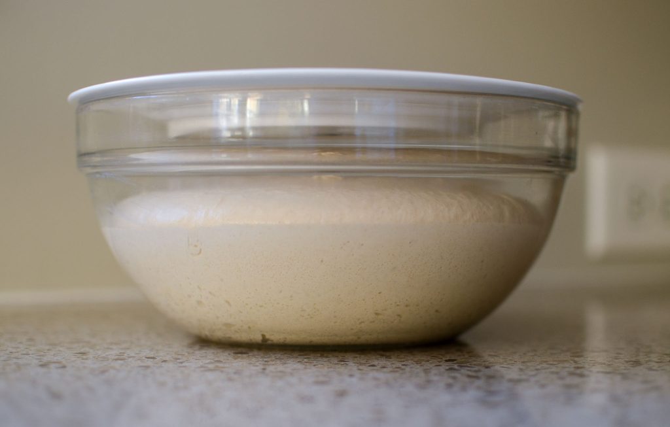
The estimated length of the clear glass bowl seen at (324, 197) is 22 cm.
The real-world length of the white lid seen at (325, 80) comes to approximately 23 cm.
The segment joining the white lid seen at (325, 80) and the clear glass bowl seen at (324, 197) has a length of 5 cm.
